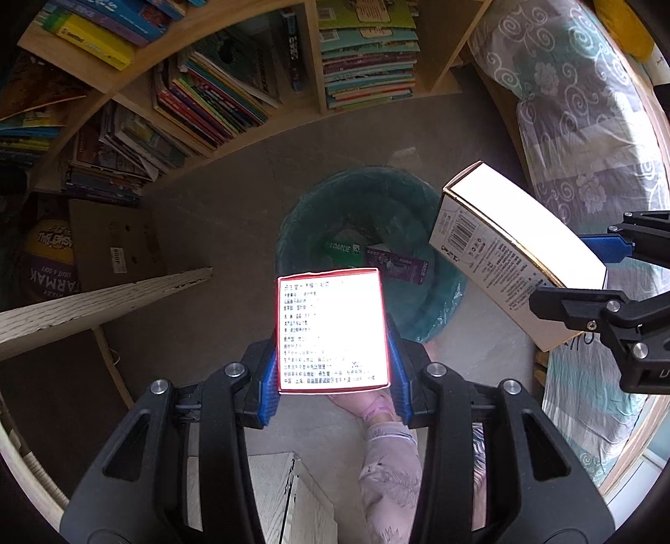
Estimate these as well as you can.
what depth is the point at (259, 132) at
0.546 metres
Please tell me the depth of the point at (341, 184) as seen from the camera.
0.316 metres
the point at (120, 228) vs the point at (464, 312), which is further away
The point at (464, 312)
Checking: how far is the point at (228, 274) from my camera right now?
0.573 metres
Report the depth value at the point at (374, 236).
0.502 metres
